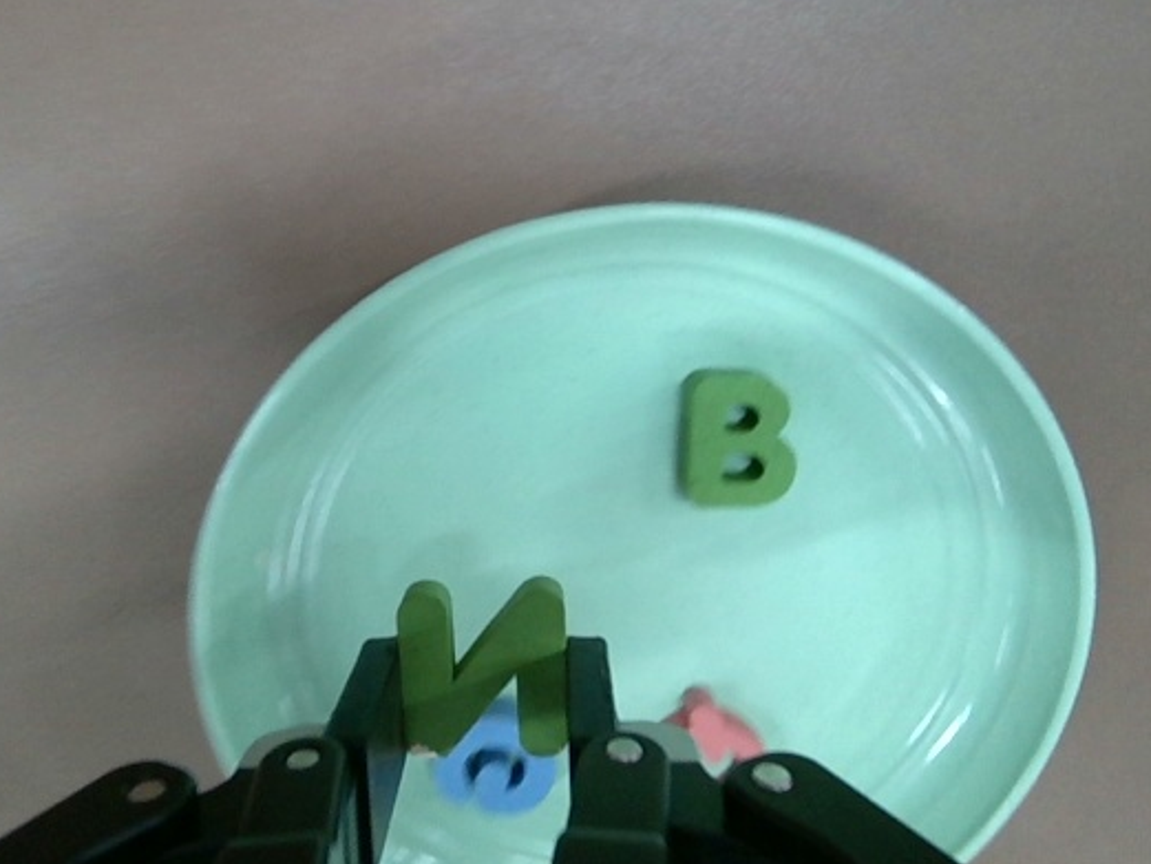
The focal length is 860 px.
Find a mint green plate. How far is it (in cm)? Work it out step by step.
Location: (473, 436)
Edge pixels: (233, 456), (1092, 564)
Size in pixels = √((1092 - 233)² + (564 - 456)²) = 866 px
Real size ≈ 18.3 cm
Distance = focal length × real size / size in pixels = 860 × 18.3 / 866 = 18.2 cm
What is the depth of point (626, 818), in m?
0.100
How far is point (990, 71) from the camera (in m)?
0.179
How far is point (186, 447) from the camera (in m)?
0.203
